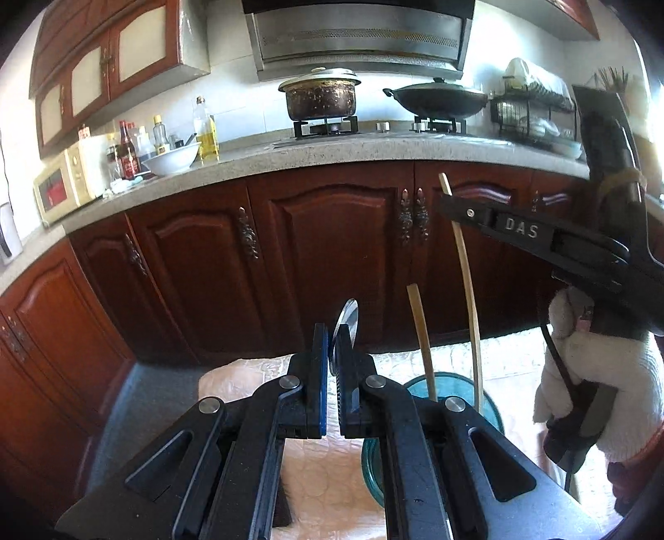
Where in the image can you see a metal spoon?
[351, 311]

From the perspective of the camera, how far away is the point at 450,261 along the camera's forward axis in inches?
26.89

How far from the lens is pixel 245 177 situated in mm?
536

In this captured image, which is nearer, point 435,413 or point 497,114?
point 435,413

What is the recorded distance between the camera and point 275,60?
0.751m

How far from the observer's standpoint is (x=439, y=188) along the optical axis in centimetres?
57.1

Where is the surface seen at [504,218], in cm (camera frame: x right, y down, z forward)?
(8.2, -2.4, 10.0)

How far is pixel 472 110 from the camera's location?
615mm

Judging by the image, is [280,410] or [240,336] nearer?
[280,410]

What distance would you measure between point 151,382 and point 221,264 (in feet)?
2.510

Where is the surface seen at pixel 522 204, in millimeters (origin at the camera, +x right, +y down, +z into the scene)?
(569, -197, 590)

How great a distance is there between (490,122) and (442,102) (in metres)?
0.585

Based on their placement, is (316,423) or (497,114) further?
(497,114)

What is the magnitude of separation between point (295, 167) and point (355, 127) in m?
0.351

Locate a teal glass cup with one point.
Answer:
[453,385]

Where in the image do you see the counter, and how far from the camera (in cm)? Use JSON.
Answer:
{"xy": [332, 154], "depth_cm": 50.7}

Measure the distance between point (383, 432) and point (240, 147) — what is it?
1066 millimetres

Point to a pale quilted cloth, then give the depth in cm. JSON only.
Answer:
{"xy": [324, 478], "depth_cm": 21.6}

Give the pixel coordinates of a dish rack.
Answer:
(531, 109)

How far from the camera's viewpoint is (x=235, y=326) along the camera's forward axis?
2.582ft

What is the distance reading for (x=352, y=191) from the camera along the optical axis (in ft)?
1.892

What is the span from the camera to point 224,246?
24.86 inches

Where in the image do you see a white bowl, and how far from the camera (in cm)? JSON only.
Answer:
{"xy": [172, 160], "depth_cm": 54.5}
